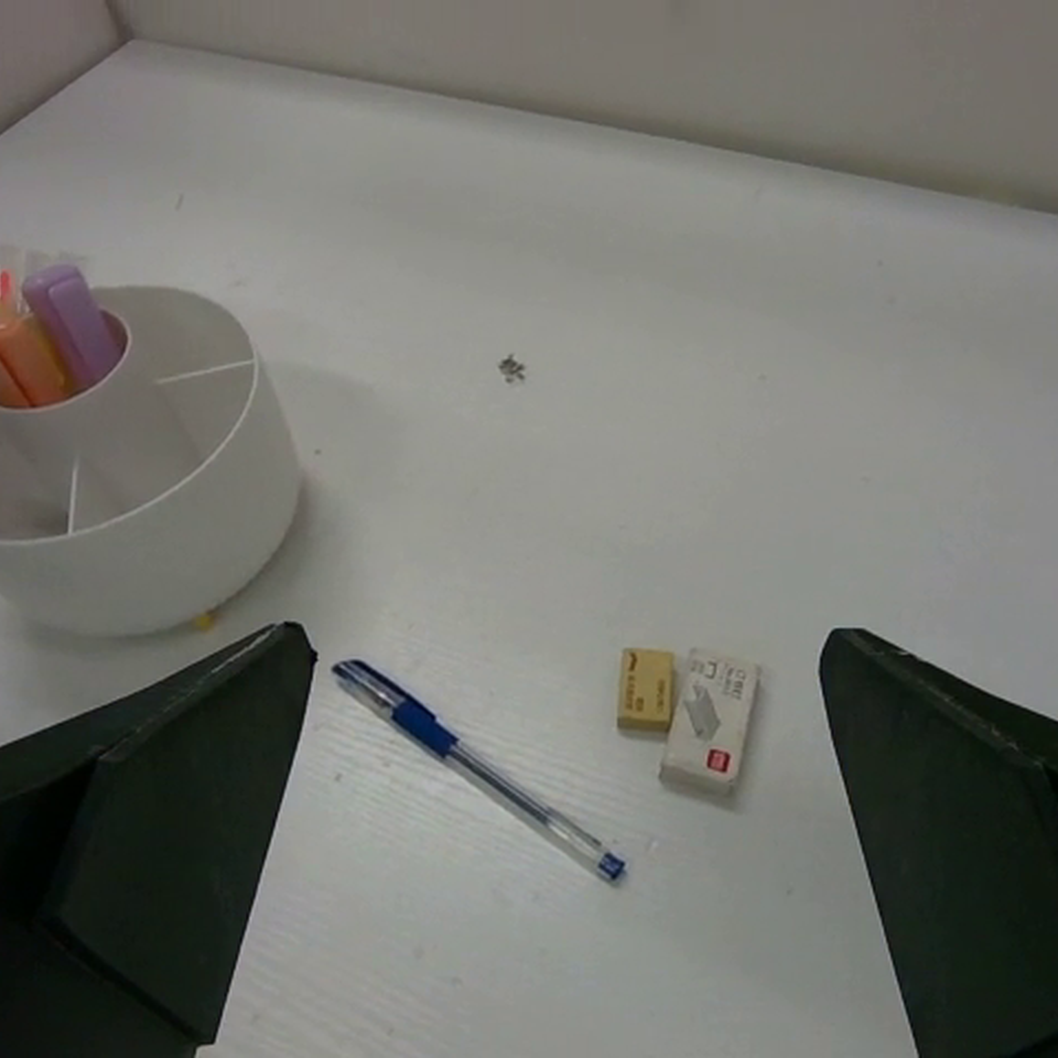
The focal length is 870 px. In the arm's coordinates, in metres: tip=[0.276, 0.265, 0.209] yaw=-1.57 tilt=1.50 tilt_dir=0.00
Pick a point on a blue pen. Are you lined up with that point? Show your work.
Blue pen: at (358, 677)
Going straight down, the gripper lands at: (586, 926)
Gap right in the picture: about -0.096 m
Gap up in the picture: about 0.098 m
Picture right, in the arm's axes = (cos(yaw), sin(yaw)) = (cos(-1.57), sin(-1.57)) = (0.001, -1.000)
Picture up, in the arm's axes = (-sin(yaw), cos(yaw)) = (1.000, 0.001)
Move = gap right * picture right + gap up * picture up = -0.096 * (0.001, -1.000) + 0.098 * (1.000, 0.001) = (0.098, 0.096) m
Target = tip + move = (0.276, 0.265) + (0.098, 0.096) = (0.374, 0.361) m
Length of the move = sqrt(0.098^2 + 0.096^2) = 0.137 m
Lined up (within 0.02 m)? 0.137 >= 0.02, so no
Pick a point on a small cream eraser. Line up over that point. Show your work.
Small cream eraser: at (706, 743)
Going straight down, the gripper lands at: (586, 926)
Gap right in the picture: about 0.048 m
Gap up in the picture: about 0.063 m
Picture right, in the arm's axes = (cos(yaw), sin(yaw)) = (cos(-1.57), sin(-1.57)) = (0.001, -1.000)
Picture up, in the arm's axes = (-sin(yaw), cos(yaw)) = (1.000, 0.001)
Move = gap right * picture right + gap up * picture up = 0.048 * (0.001, -1.000) + 0.063 * (1.000, 0.001) = (0.063, -0.048) m
Target = tip + move = (0.276, 0.265) + (0.063, -0.048) = (0.339, 0.217) m
Length of the move = sqrt(0.063^2 + (-0.048)^2) = 0.079 m
Lined up before moving (within 0.02 m)? 0.079 >= 0.02, so no
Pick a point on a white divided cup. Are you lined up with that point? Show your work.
White divided cup: at (142, 516)
Going straight down, the gripper lands at: (586, 926)
Gap right in the picture: about -0.162 m
Gap up in the picture: about 0.123 m
Picture right, in the arm's axes = (cos(yaw), sin(yaw)) = (cos(-1.57), sin(-1.57)) = (0.001, -1.000)
Picture up, in the arm's axes = (-sin(yaw), cos(yaw)) = (1.000, 0.001)
Move = gap right * picture right + gap up * picture up = -0.162 * (0.001, -1.000) + 0.123 * (1.000, 0.001) = (0.123, 0.162) m
Target = tip + move = (0.276, 0.265) + (0.123, 0.162) = (0.399, 0.427) m
Length of the move = sqrt(0.123^2 + 0.162^2) = 0.203 m
Lined up (within 0.02 m)? 0.203 >= 0.02, so no
